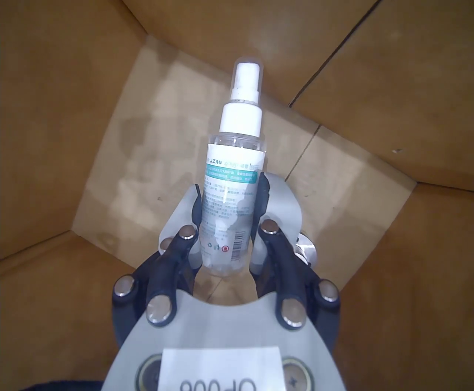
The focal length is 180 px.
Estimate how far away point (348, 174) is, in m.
0.159
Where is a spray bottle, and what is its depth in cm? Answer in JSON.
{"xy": [236, 152], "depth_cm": 10.9}
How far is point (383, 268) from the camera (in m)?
0.148
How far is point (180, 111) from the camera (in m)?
0.160
